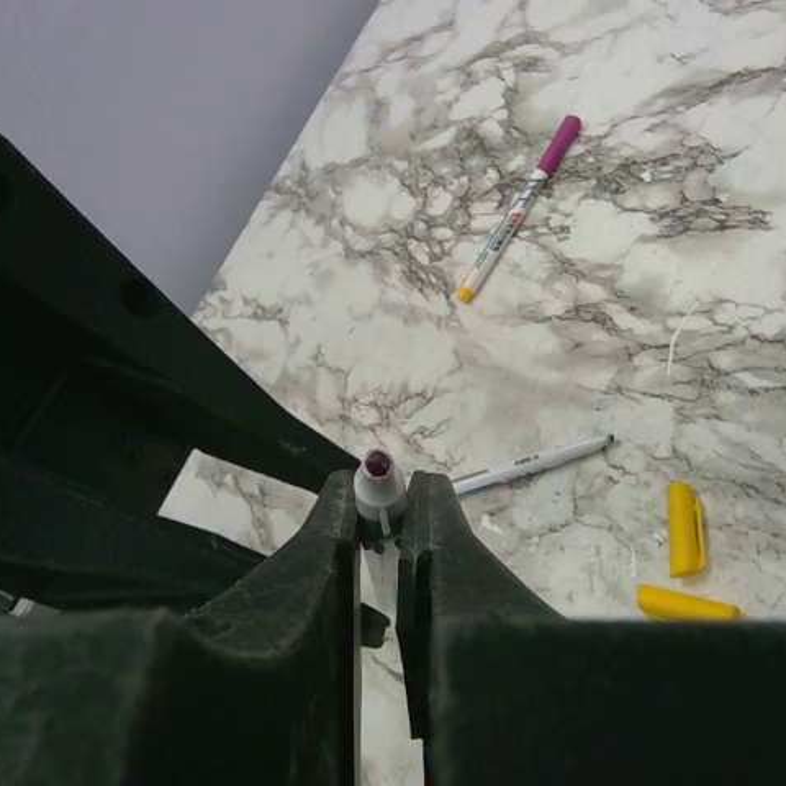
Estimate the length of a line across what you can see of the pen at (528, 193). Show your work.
Real span ~ 14.2 cm
Edge pixels: (461, 300), (577, 116)
Span in the image = sqrt((577 - 461)**2 + (300 - 116)**2) = 218 px
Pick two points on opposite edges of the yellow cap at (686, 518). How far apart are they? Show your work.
Real span ~ 4.0 cm
Edge pixels: (685, 483), (689, 575)
Span in the image = sqrt((689 - 685)**2 + (575 - 483)**2) = 92 px
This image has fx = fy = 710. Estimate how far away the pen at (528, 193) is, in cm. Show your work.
Depth = focal length * real span / span in the image = 710 * 14.2 / 218 = 46.2 cm
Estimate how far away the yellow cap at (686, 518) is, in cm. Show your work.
Depth = focal length * real span / span in the image = 710 * 4.0 / 92 = 30.9 cm
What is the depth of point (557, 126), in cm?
48.7
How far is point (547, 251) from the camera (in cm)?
44.5
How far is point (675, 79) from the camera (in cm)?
43.3
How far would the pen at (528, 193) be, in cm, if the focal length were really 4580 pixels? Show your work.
Depth = focal length * real span / span in the image = 4580 * 14.2 / 218 = 298.3 cm
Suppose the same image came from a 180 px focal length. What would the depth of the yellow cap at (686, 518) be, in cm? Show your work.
Depth = focal length * real span / span in the image = 180 * 4.0 / 92 = 7.8 cm
